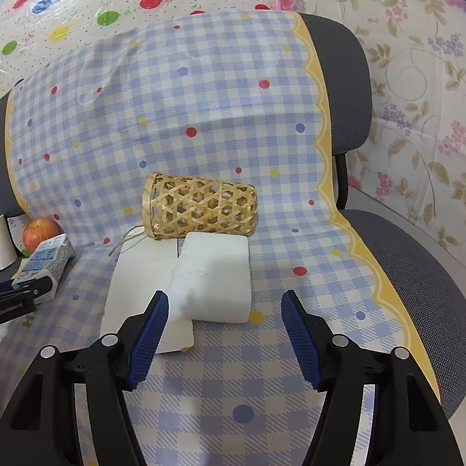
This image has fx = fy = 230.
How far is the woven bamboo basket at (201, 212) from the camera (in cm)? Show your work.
Real size: about 13.7 cm
Opposite edges: (142, 206), (257, 206)
Size in the image = 257 - 142 = 115 px
Depth = focal length * real size / size in the image = 230 * 13.7 / 115 = 27.4 cm
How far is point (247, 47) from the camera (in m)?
0.246
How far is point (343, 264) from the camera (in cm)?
23.5
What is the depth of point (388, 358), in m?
0.060
